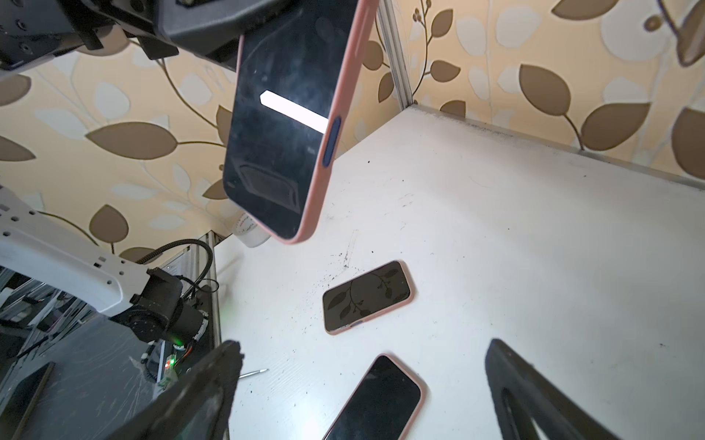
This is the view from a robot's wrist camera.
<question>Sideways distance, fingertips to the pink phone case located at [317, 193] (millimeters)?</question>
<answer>19 mm to the left, approximately.</answer>
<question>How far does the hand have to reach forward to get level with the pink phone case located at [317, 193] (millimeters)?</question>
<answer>Around 44 mm forward.</answer>
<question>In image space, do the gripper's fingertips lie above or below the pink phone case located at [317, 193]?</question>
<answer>The gripper's fingertips appear below the pink phone case located at [317, 193] in the image.</answer>
